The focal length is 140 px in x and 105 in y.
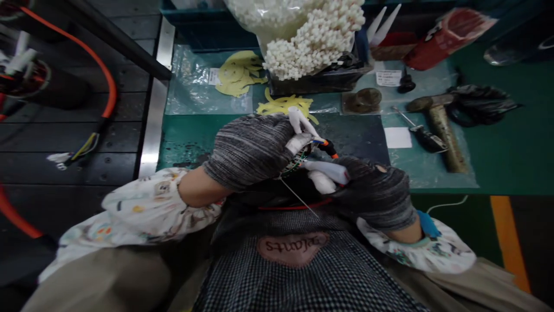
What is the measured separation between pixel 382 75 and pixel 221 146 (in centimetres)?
41.5

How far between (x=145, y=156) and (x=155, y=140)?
55mm

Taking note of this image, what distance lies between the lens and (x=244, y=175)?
141 millimetres

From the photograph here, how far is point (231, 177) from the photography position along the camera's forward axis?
13.9 cm

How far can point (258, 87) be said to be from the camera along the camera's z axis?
32.2cm

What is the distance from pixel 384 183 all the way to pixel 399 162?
22.2cm

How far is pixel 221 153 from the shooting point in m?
0.14

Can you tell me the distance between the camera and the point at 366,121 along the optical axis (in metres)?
0.30

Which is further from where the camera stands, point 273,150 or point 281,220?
point 281,220

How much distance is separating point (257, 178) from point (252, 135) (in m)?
0.06

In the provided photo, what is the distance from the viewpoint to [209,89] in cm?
32.7

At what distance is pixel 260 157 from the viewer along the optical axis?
0.14 meters

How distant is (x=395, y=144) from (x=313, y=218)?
0.939 ft

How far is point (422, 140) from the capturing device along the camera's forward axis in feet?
0.93

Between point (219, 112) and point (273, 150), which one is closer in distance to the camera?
point (273, 150)

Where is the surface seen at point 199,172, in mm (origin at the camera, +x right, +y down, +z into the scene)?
(-88, 24, 157)

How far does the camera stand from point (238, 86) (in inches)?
12.63

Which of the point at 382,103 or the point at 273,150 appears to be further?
the point at 382,103

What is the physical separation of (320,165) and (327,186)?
0.04m

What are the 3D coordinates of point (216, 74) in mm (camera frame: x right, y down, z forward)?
(-143, -265, 328)

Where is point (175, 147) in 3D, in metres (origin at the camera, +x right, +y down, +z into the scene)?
(-0.232, -0.030, 0.315)
